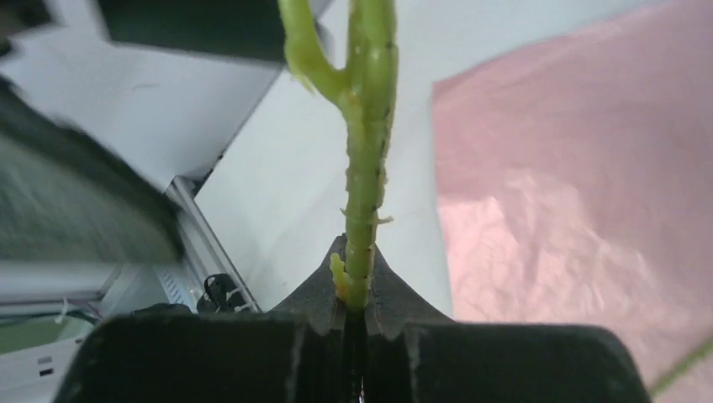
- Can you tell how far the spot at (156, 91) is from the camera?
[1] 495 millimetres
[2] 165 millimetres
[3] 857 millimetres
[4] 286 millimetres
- [1]
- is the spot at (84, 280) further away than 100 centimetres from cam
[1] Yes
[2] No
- [2]
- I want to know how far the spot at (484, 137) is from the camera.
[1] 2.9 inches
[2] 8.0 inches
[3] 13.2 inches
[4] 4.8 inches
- [3]
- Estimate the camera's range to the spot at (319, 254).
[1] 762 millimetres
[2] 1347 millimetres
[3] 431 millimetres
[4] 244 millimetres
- [3]
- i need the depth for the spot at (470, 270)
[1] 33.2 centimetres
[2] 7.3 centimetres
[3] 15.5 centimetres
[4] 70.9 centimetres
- [1]
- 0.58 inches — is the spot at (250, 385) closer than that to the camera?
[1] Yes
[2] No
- [2]
